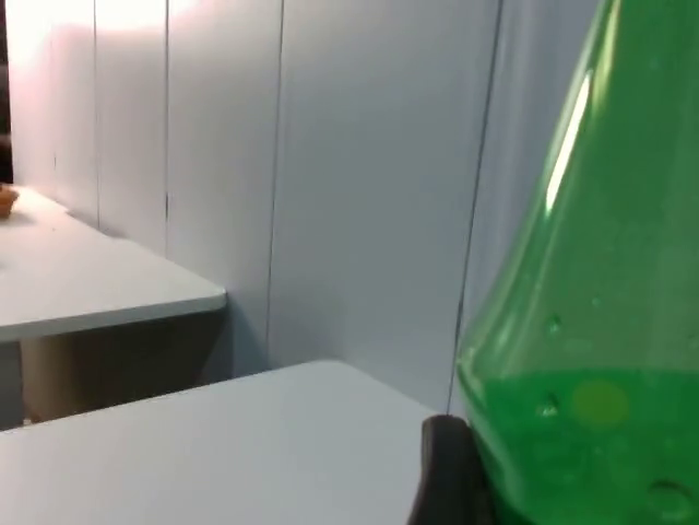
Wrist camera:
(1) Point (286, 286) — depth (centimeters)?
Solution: It's 100.0 centimeters away.
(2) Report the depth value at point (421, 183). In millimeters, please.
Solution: Maybe 760 millimeters.
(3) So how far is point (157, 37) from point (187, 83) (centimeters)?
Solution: It comes to 13.8 centimeters.
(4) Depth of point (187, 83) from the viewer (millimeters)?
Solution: 1173 millimeters from the camera.
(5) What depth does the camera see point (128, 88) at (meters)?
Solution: I'd estimate 1.369 meters.
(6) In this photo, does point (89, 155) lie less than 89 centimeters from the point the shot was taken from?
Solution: No.
